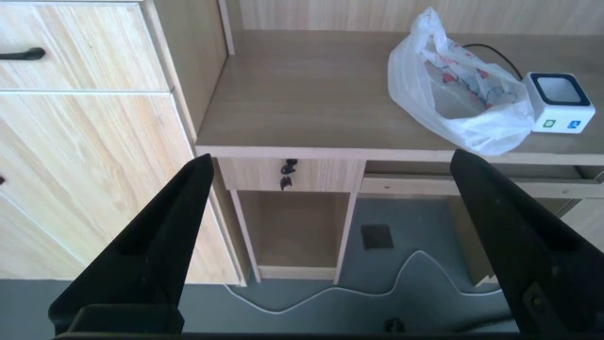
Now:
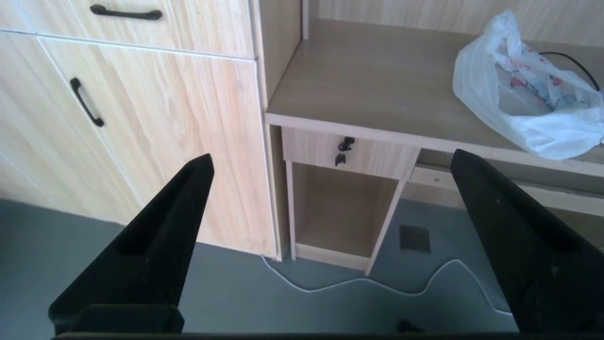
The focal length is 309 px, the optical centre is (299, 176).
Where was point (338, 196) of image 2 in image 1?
[295, 208]
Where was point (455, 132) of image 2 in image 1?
[397, 140]
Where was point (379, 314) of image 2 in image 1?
[353, 321]
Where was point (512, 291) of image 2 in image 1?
on the gripper
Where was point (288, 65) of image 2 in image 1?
[216, 86]
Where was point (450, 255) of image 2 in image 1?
[413, 247]
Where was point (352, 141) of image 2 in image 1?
[295, 162]
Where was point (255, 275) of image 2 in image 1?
[220, 306]
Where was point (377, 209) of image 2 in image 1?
[336, 217]
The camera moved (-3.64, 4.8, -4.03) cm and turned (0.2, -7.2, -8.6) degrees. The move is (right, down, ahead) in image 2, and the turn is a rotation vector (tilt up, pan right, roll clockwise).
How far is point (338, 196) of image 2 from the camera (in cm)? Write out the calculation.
In image 1: (295, 208)
Lens distortion: small
Corrected for the turn = (295, 208) rotated by (-0.2, 7.2, 8.6) degrees = (329, 211)
Parallax in y = 211 - 196 = 15 px
Pixels from centre = 211 - 176 = 35 px
Depth = (focal length × move down - pixels from centre × move ahead) / parallax = (309 × 4.8 - 35 × (-4.03)) / 15 = (1483.2 - (-141.05)) / 15 = 1624.25 / 15 = 108.3 cm
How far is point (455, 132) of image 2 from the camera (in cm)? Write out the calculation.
In image 1: (397, 140)
Lens distortion: small
Corrected for the turn = (397, 140) rotated by (-0.2, 7.2, 8.6) degrees = (446, 158)
Parallax in y = 158 - 132 = 26 px
Pixels from centre = 158 - 176 = -18 px
Depth = (focal length × move down - pixels from centre × move ahead) / parallax = (309 × 4.8 - (-18) × (-4.03)) / 26 = (1483.2 - 72.54) / 26 = 1410.66 / 26 = 54.3 cm
